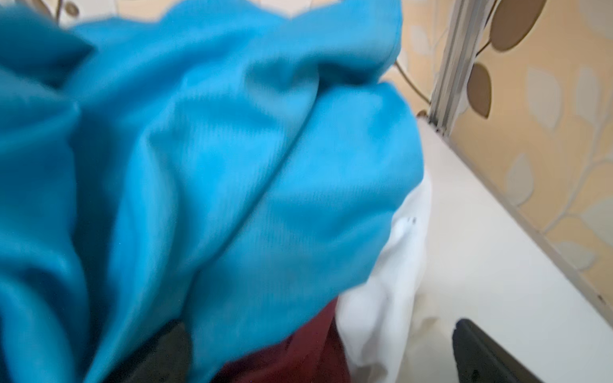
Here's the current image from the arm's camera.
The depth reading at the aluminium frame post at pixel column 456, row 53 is 41.9 cm.
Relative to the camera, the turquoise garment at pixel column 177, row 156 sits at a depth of 9.2 cm.
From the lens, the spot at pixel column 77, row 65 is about 11.5 cm away.
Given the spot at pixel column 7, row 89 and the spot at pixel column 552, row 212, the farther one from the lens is the spot at pixel column 552, row 212.
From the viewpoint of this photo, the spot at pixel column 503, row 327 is 21.2 cm away.
